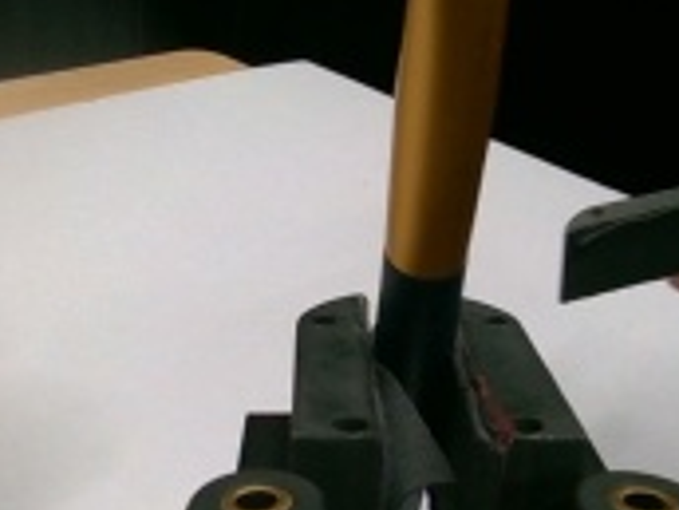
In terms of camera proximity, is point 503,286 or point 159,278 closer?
point 159,278

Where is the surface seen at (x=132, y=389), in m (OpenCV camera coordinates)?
(-0.072, 0.047, 0.293)

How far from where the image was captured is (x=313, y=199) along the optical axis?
451 mm

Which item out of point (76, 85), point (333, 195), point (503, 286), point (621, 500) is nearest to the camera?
point (621, 500)

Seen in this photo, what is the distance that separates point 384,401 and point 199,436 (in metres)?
0.200

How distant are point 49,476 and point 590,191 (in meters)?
0.377

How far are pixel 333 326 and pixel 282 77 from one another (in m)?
0.532

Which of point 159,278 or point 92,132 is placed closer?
point 159,278

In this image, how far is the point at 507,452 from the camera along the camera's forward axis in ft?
0.247

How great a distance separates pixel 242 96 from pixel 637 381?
0.323 metres

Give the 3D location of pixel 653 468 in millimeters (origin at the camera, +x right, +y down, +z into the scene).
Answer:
(112, 76, 304)

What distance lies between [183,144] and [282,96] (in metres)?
0.117

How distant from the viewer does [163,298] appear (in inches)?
13.62

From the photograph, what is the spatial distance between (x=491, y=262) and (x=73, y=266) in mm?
197

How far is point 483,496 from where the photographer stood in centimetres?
7.9

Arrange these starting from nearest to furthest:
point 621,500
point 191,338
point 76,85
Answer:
point 621,500 → point 191,338 → point 76,85

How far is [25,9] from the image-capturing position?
2030mm

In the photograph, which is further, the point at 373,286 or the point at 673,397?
the point at 373,286

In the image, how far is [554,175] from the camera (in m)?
0.541

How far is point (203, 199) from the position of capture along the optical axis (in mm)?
429

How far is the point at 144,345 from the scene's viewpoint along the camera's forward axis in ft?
1.035

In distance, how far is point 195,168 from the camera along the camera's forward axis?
18.03 inches

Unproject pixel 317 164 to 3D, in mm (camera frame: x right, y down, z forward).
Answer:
(-13, -50, 490)
